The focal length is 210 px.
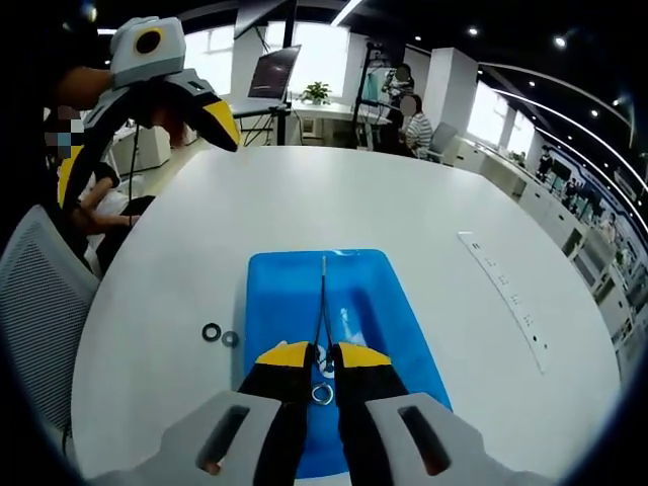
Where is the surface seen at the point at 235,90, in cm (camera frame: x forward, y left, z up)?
(298.2, 170.4, 298.3)

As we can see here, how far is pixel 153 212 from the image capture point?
0.291m

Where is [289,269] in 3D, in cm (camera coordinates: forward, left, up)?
(18.8, 3.2, -2.0)

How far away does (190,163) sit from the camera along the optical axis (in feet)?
1.537

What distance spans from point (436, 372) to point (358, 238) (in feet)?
0.686

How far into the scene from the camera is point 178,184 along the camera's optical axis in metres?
0.371

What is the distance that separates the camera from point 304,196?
0.367 meters

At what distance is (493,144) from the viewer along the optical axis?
3.539 metres

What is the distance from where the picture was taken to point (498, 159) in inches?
81.60

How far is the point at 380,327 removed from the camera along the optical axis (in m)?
0.183

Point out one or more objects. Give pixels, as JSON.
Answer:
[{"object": "tweezers", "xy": [322, 294]}]

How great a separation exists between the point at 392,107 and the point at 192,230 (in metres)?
1.937

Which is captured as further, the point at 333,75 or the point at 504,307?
the point at 333,75

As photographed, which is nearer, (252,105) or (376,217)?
(376,217)

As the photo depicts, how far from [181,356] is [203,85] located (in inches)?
9.37

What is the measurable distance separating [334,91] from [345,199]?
13.809 feet

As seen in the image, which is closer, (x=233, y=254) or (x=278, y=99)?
(x=233, y=254)

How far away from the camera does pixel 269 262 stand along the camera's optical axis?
0.177m
